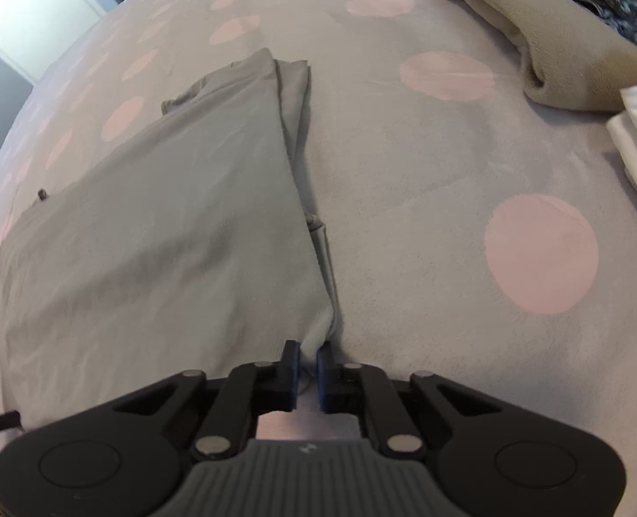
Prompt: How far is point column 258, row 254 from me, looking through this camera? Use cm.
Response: 18 centimeters

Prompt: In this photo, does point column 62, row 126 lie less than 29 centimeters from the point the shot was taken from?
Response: No

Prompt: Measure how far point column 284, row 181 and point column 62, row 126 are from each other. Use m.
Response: 0.55 meters

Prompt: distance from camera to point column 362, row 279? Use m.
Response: 0.17 meters

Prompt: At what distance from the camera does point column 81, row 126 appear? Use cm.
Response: 38 centimeters

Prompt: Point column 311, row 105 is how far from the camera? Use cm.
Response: 23 centimeters

